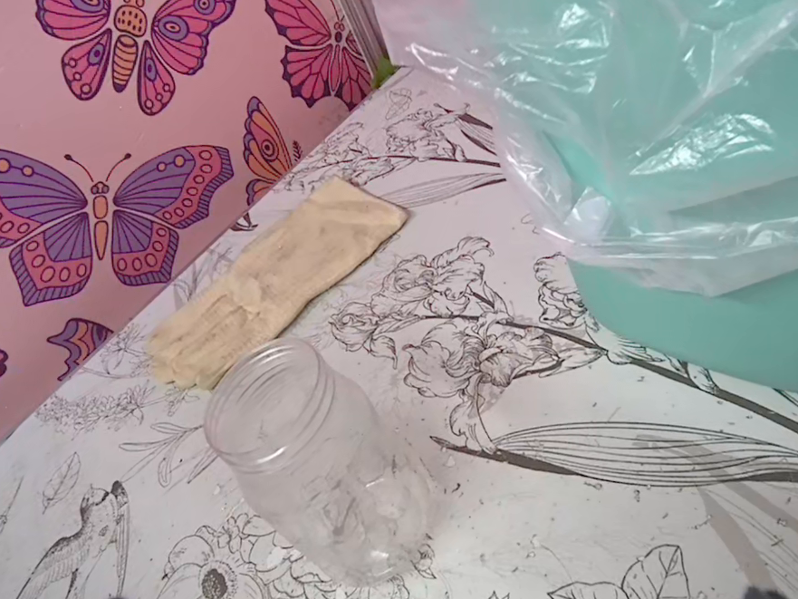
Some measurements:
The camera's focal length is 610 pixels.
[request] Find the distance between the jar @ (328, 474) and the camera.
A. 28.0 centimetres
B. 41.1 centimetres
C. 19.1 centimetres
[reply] A.
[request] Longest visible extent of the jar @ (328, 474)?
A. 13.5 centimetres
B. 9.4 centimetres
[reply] A.
